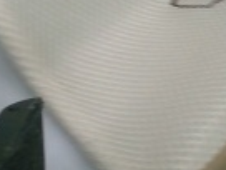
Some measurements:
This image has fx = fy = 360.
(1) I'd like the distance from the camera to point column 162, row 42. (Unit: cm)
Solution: Somewhere near 21.5 centimeters.
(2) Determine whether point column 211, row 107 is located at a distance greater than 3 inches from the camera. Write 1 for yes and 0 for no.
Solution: 1
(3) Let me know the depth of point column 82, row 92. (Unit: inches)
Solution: The depth is 7.3 inches.
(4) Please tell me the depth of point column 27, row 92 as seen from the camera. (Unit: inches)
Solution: Its depth is about 7.3 inches.
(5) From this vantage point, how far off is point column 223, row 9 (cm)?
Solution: Estimated at 24.1 centimeters.
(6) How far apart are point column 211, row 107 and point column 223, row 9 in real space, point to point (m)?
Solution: My estimate is 0.083 meters.
